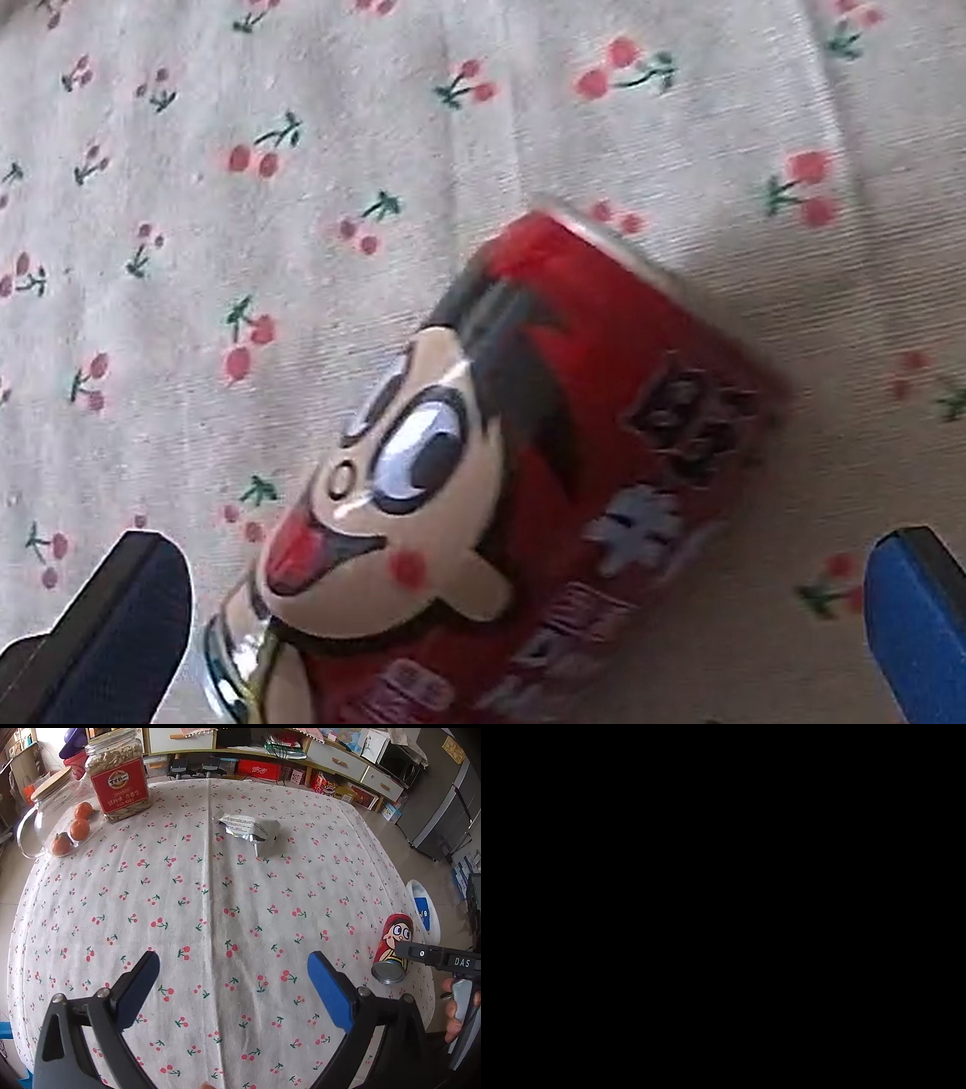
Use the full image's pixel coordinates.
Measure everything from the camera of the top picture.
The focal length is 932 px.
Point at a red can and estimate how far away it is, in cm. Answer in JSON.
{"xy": [485, 537], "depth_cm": 11.1}
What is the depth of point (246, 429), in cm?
18.1
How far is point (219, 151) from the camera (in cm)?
20.0
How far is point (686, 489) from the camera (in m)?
0.12
